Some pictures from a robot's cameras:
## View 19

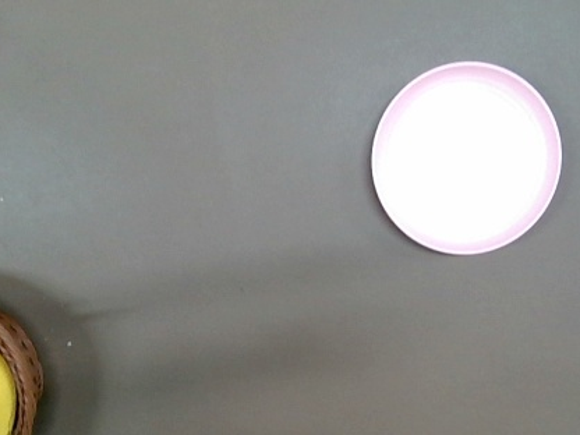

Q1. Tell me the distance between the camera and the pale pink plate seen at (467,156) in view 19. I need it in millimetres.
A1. 566 millimetres

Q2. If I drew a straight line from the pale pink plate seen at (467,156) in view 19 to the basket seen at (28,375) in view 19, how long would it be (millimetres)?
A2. 523 millimetres

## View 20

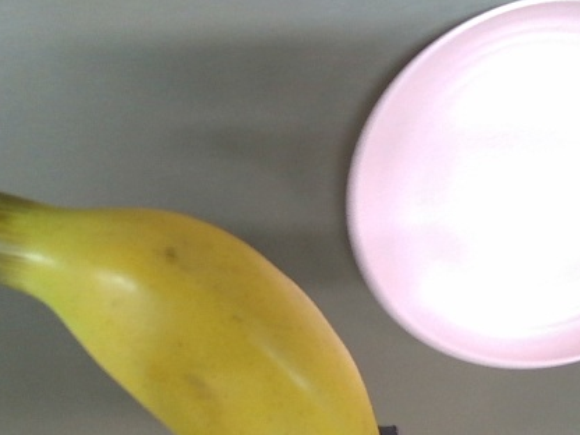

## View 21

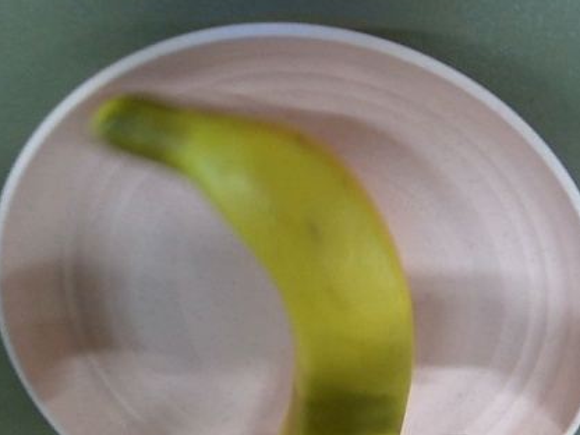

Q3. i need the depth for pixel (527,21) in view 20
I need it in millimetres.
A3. 249 millimetres

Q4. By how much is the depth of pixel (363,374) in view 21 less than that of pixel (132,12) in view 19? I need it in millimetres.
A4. 465 millimetres

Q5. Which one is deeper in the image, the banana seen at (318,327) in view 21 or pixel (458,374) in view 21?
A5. Pixel (458,374) in view 21

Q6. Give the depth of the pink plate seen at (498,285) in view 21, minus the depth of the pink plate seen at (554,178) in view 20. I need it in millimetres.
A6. -107 millimetres

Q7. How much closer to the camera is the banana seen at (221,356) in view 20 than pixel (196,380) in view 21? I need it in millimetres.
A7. 109 millimetres

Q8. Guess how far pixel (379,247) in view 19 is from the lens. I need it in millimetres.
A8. 592 millimetres

